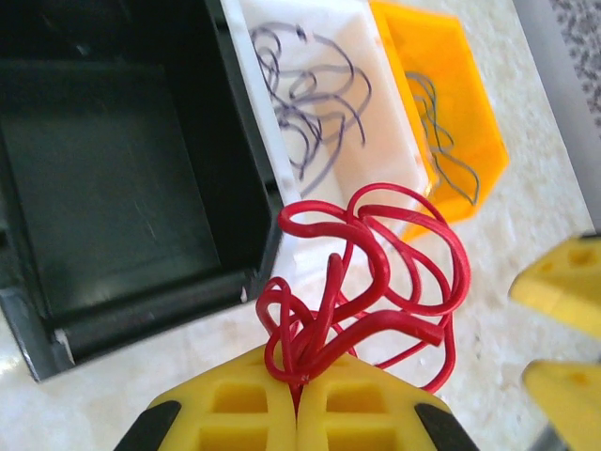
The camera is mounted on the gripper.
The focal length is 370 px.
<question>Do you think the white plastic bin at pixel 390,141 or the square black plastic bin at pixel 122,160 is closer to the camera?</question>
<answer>the square black plastic bin</answer>
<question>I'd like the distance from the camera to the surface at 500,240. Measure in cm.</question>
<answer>43.5 cm.</answer>
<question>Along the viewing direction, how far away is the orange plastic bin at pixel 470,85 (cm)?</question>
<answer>Estimated at 32.6 cm.</answer>
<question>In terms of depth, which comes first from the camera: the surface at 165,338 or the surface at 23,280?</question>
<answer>Pretty sure it's the surface at 23,280.</answer>
